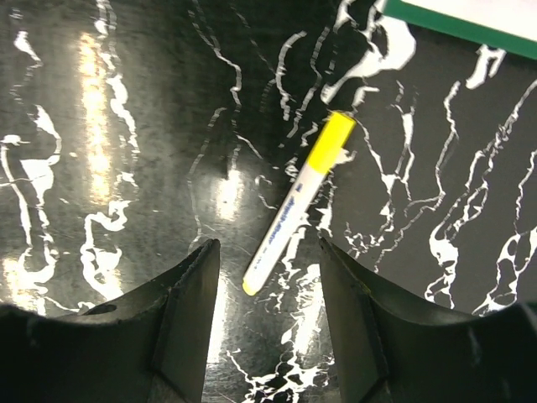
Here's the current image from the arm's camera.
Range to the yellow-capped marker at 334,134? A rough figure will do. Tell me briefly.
Roughly 6 inches.
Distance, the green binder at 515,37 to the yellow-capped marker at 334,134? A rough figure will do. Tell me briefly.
Best guess: 4 inches.
